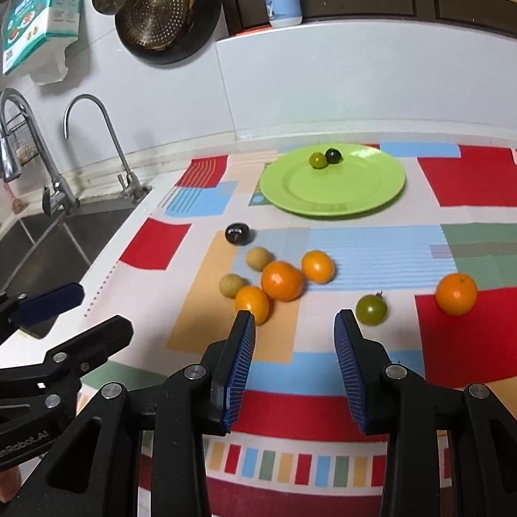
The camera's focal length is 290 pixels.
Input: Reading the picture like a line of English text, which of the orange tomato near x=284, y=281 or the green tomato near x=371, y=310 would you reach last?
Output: the green tomato
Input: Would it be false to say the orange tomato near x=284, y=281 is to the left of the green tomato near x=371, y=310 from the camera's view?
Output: no
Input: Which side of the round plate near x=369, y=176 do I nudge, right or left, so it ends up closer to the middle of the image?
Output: right
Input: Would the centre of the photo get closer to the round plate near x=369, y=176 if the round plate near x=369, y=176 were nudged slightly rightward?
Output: no
